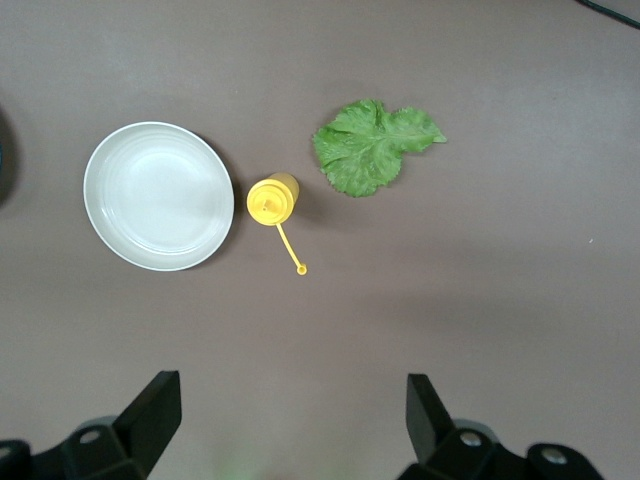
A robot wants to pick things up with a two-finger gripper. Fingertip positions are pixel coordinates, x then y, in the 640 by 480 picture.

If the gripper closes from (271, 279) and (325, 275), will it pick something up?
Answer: No

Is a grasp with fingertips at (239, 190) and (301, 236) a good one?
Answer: Yes

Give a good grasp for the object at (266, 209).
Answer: [[239, 214], [309, 202]]

